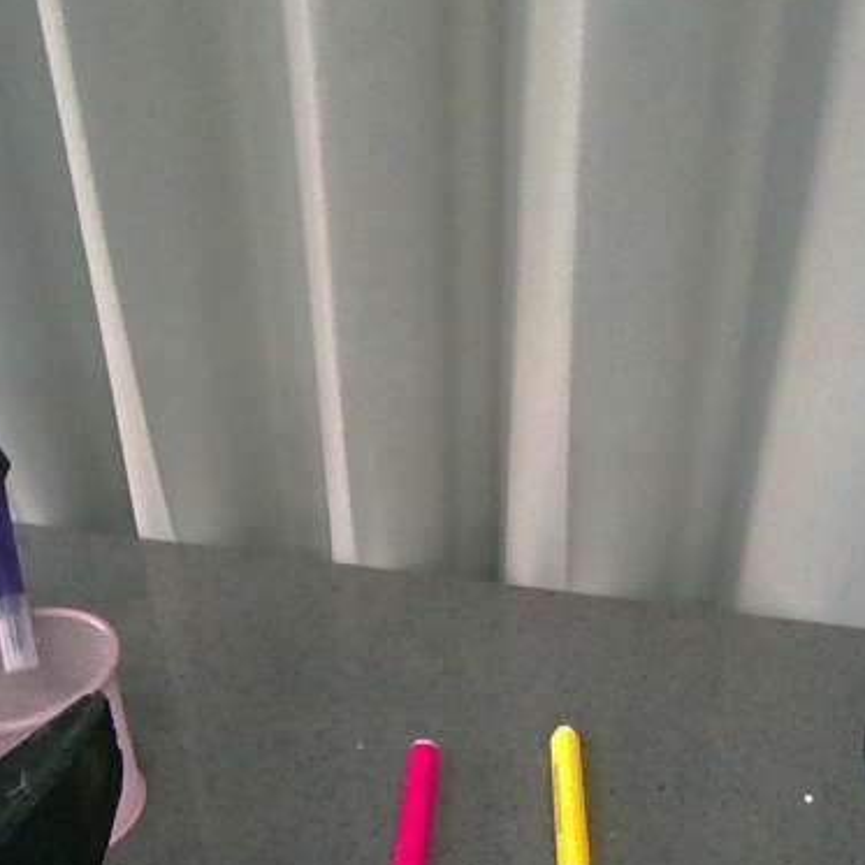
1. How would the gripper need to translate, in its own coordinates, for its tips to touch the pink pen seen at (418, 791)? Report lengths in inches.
left by 0.1 / down by 11.4 / forward by 10.4
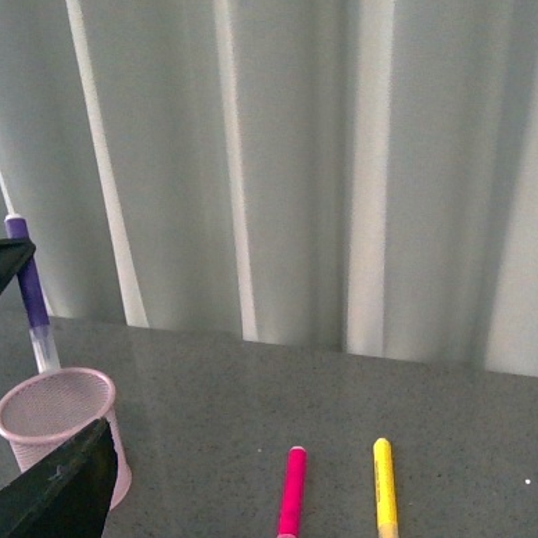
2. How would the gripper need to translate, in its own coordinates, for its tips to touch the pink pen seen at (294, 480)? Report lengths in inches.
left by 0.1 / down by 11.4 / forward by 10.3
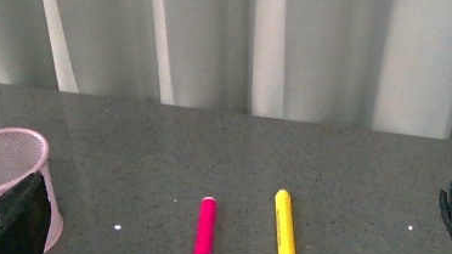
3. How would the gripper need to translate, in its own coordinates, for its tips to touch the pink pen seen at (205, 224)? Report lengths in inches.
left by 0.1 / down by 11.4 / forward by 10.4
